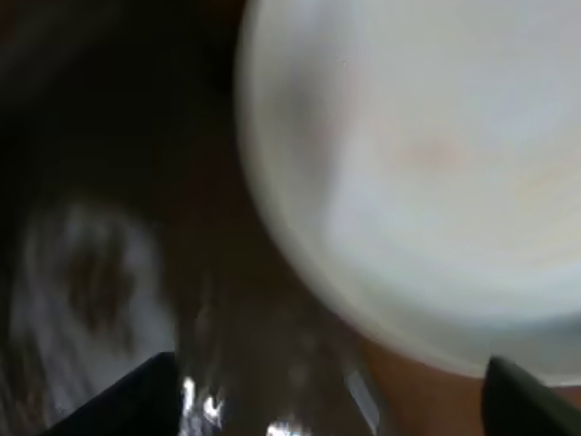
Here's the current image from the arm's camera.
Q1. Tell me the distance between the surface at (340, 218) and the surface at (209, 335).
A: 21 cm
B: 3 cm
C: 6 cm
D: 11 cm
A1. D

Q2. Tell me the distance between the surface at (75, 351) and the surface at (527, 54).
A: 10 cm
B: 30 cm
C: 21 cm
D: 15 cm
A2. B

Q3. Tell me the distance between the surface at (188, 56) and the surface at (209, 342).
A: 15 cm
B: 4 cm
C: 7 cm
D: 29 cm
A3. A

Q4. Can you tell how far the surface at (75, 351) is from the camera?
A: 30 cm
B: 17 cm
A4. A

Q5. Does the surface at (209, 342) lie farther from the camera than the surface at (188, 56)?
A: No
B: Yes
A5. B

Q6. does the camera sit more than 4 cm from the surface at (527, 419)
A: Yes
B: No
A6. A

